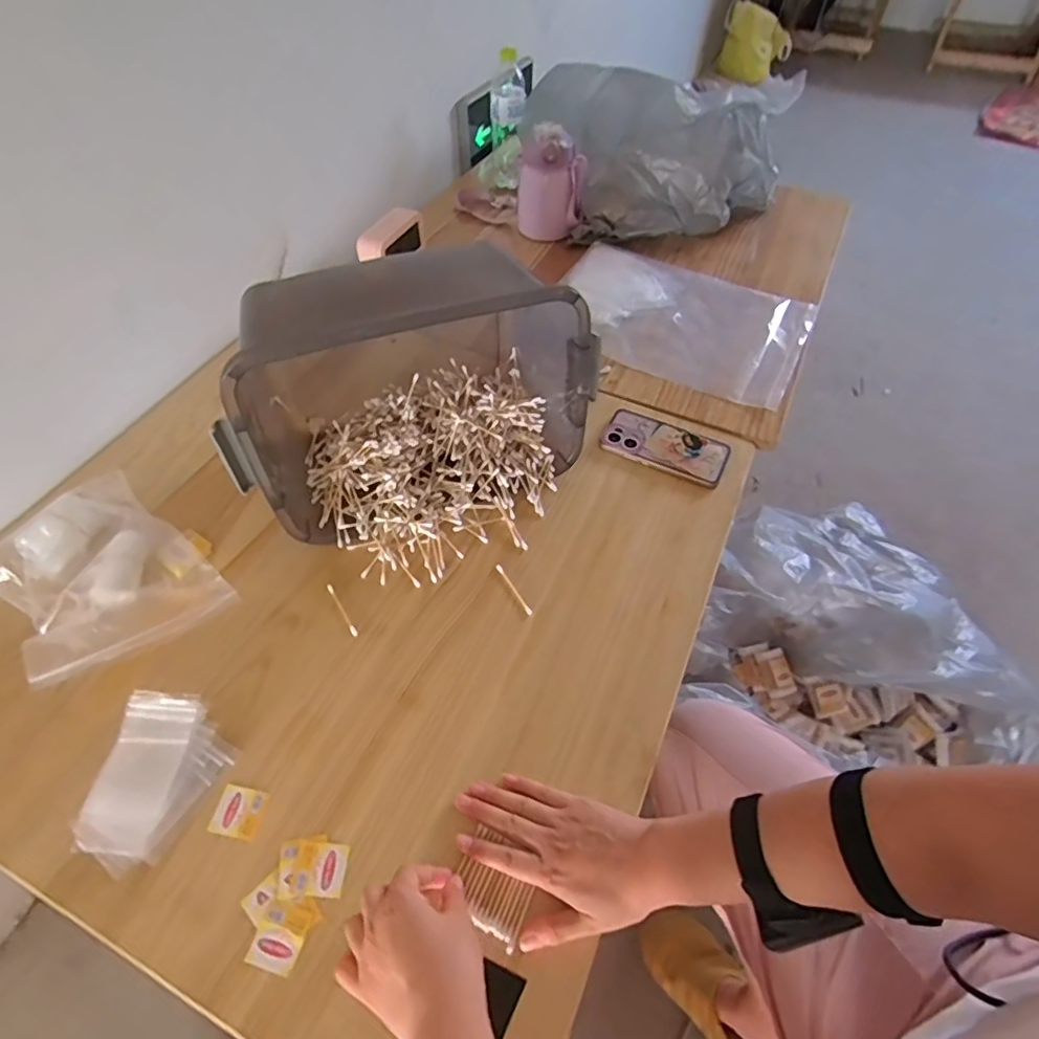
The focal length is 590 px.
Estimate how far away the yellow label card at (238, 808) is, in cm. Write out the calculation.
Opposite edges: (245, 786), (229, 838)
Real span ≈ 4.8 cm
Span in the image = √((245 - 229)² + (838 - 786)²) = 54 px
Depth = focal length · real span / span in the image = 590 · 4.8 / 54 = 52.4 cm
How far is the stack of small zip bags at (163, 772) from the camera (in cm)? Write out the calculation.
Opposite edges: (202, 702), (81, 852)
Real span ≈ 17.4 cm
Span in the image = √((202 - 81)² + (852 - 702)²) = 193 px
Depth = focal length · real span / span in the image = 590 · 17.4 / 193 = 53.2 cm
